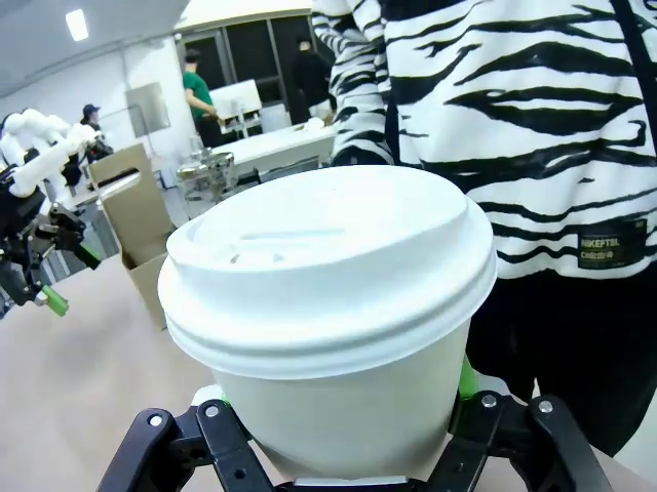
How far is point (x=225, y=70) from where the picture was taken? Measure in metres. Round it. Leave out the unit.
5.7
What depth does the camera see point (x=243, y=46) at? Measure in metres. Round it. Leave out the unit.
5.7
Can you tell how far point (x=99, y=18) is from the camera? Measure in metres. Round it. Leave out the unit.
3.2
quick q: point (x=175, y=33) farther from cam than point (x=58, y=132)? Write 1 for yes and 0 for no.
1
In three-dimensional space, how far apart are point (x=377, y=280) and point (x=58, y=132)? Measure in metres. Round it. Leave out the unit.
2.5
